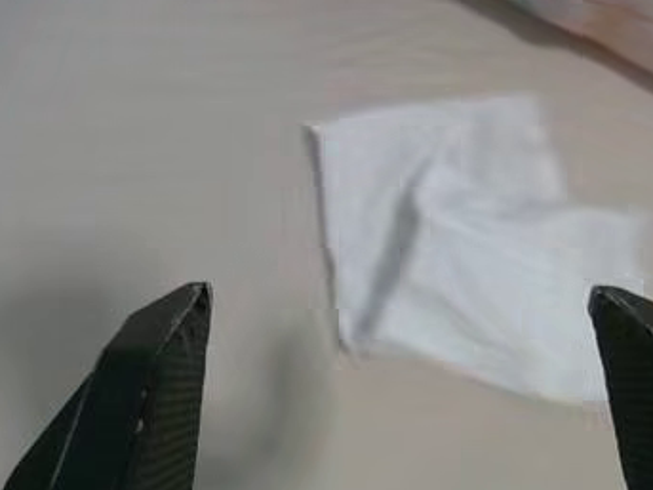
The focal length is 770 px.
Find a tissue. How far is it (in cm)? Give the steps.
Pixel: (463, 246)
Edge pixels: (326, 250), (638, 250)
Span in pixels = 638 - 326 = 312 px
Physical span: about 12.0 cm
Distance = focal length * physical span / span in pixels = 770 * 12.0 / 312 = 29.6 cm
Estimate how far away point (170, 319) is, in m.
0.098
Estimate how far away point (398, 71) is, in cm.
33.6
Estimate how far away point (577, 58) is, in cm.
32.8
